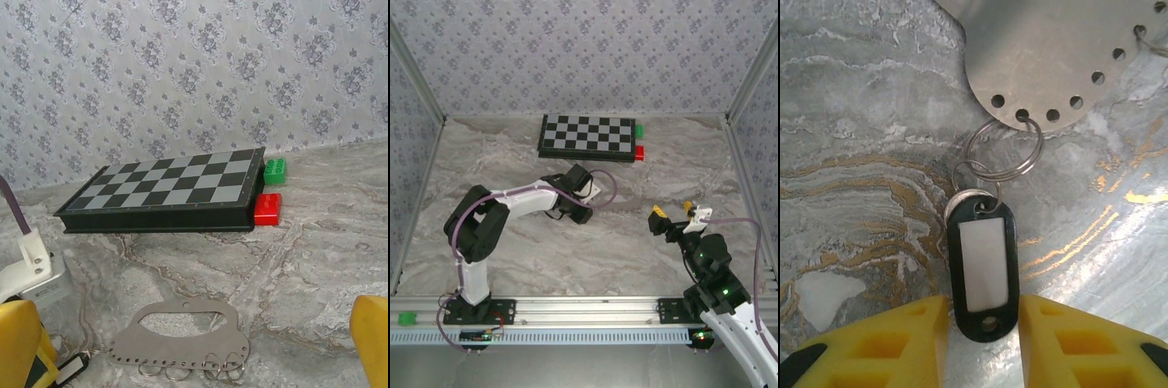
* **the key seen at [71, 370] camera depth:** 0.327 m
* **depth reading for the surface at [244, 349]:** 0.298 m
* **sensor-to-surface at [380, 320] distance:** 0.081 m
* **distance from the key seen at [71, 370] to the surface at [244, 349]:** 0.183 m
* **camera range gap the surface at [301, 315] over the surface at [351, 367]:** 0.052 m
